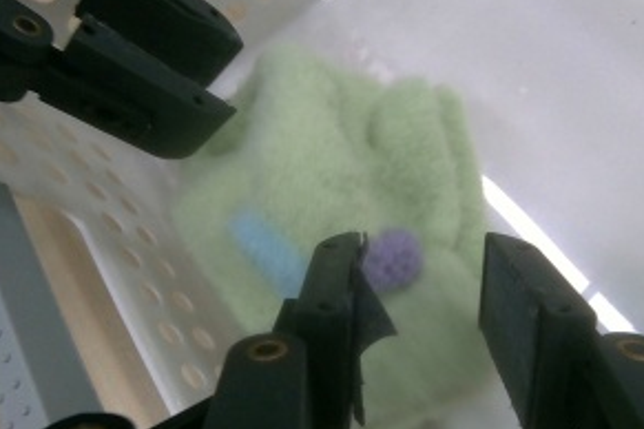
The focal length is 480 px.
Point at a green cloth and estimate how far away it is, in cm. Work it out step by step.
Location: (341, 155)
Edges: (255, 71), (468, 391)
Size in the image = sqrt((468 - 255)^2 + (391 - 71)^2) = 384 px
Real size: about 10.3 cm
Depth = focal length * real size / size in the image = 480 * 10.3 / 384 = 12.9 cm
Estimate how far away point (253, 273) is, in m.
0.122
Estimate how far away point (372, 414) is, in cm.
12.3
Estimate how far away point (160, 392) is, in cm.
17.2
